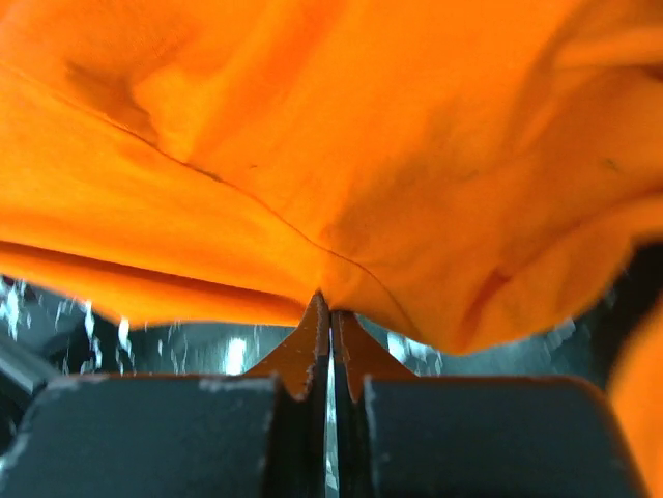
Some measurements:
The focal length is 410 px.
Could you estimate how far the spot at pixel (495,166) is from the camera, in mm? 114 millimeters.
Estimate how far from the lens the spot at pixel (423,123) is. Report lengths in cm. 11.7 centimeters.
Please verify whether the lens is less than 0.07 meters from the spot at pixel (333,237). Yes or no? No.
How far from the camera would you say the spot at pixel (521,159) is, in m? 0.111 meters.
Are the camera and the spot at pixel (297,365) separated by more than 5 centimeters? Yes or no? Yes.
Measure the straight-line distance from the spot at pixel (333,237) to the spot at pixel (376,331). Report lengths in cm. 4.9 centimeters.
